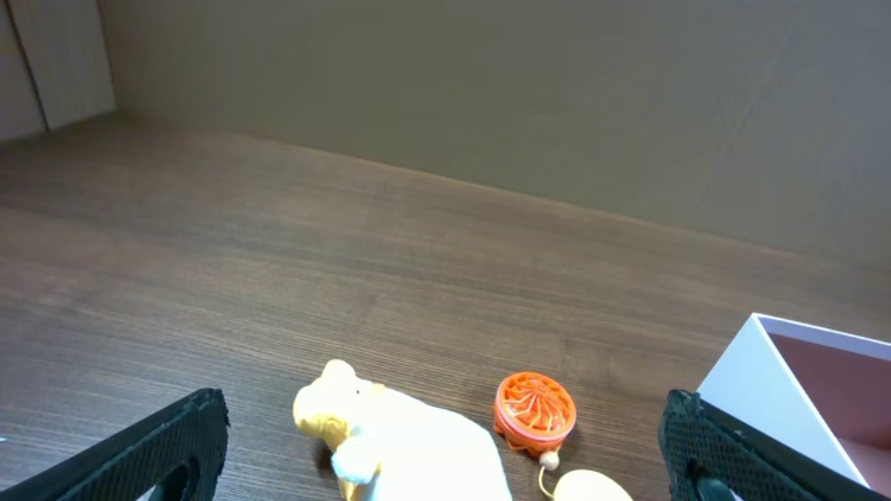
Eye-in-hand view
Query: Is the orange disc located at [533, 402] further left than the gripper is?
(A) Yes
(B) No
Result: B
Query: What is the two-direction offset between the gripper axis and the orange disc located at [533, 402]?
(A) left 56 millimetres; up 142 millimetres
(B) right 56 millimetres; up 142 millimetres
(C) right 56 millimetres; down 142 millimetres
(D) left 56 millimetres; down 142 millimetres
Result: C
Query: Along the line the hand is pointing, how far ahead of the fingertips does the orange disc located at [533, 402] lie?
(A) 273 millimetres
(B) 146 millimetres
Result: B
